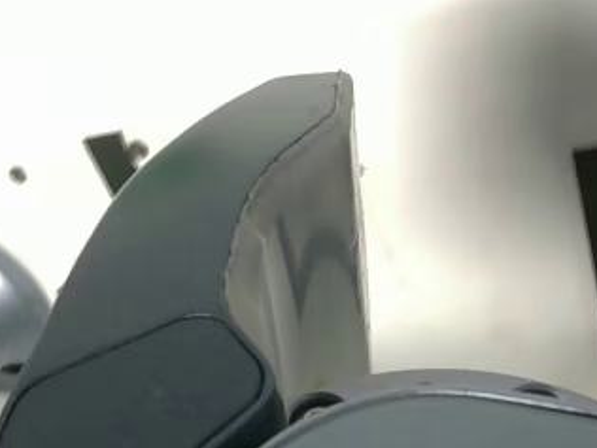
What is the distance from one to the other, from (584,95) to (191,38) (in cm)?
14.2

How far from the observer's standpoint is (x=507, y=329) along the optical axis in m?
0.310

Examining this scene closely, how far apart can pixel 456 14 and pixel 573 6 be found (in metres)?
0.038

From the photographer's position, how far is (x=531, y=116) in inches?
9.96

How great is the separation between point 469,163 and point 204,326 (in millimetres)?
209

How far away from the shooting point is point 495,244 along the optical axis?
287 mm

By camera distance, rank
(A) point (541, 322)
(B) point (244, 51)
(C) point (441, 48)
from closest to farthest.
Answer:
(C) point (441, 48) < (B) point (244, 51) < (A) point (541, 322)

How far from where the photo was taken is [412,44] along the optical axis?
24.9cm

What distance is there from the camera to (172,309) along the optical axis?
3.08 inches

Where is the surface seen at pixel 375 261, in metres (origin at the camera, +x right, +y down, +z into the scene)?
(0.032, 0.015, 0.307)

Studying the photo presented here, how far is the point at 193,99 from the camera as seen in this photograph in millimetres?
286

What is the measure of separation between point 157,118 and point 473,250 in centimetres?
13.6

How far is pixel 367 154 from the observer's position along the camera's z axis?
27.9cm

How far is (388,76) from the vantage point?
0.259 m

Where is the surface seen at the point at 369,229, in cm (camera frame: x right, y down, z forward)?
(2.9, 0.2, 29.9)

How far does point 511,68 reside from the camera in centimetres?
24.5

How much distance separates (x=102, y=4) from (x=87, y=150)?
67 mm

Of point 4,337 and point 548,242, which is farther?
point 4,337

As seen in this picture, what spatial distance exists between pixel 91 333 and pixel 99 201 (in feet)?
0.851

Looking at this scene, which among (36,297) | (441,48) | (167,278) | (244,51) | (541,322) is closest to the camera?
(167,278)

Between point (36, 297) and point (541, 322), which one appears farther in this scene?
point (36, 297)

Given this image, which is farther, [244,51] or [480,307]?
[480,307]

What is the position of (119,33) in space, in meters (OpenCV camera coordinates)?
(-0.067, -0.072, 0.277)
